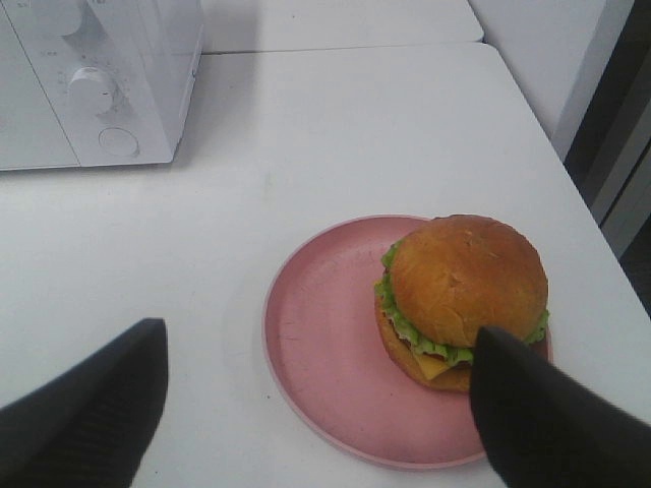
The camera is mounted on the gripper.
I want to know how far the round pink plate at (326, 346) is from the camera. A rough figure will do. 387 millimeters
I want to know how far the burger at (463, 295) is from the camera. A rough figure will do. 309 millimeters
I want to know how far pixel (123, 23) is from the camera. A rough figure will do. 412 millimeters
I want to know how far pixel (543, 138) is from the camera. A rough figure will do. 554 millimeters
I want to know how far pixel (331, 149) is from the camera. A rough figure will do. 551 millimeters
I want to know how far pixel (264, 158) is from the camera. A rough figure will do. 545 millimeters
